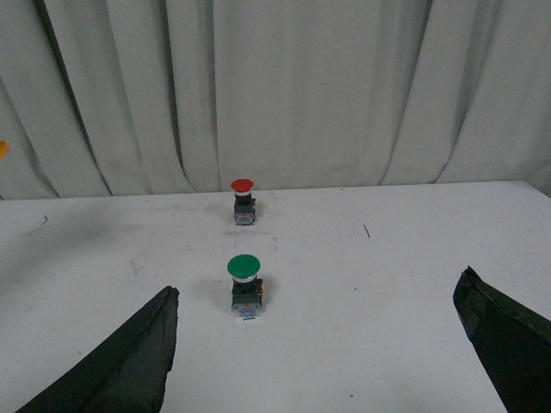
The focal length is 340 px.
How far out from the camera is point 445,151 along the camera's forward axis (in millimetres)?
665

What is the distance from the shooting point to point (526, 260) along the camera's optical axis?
1.667 feet

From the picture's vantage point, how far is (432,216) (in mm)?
617

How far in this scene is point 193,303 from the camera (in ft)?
1.477

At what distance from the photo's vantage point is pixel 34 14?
20.56 inches

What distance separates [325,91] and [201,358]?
454 mm

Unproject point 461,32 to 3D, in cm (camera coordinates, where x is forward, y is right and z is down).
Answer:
(53.7, 29.2, -28.3)

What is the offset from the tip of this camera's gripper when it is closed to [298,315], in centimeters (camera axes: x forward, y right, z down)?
(32.8, 1.9, 10.9)

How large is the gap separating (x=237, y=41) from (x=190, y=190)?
305 millimetres

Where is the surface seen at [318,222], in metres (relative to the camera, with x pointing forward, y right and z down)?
(0.609, 0.075, 0.021)

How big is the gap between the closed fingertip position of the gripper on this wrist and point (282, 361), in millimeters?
308

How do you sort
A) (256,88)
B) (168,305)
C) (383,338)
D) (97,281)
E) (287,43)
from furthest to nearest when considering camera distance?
(256,88), (287,43), (97,281), (383,338), (168,305)

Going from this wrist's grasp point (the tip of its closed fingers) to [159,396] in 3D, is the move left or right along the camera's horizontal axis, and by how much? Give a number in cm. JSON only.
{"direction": "left", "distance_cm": 3.8}

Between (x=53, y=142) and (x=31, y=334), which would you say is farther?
(x=53, y=142)

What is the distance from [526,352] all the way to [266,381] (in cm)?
32.2

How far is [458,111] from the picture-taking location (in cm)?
62.5

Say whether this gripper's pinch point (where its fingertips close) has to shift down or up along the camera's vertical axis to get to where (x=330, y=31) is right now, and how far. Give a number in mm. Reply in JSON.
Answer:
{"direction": "up", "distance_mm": 302}

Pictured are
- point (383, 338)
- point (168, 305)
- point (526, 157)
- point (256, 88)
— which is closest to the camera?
point (168, 305)

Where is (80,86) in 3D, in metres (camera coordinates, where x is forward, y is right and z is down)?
(0.566, -0.327, -0.207)

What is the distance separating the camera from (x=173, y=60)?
55.5cm

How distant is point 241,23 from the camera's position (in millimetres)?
518

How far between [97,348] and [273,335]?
35.2 centimetres

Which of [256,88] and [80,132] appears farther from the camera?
[80,132]

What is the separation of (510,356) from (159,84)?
601 mm

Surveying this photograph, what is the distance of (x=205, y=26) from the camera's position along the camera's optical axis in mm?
531

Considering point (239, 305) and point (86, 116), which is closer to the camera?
point (239, 305)

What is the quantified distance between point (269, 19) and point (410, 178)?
41.0cm
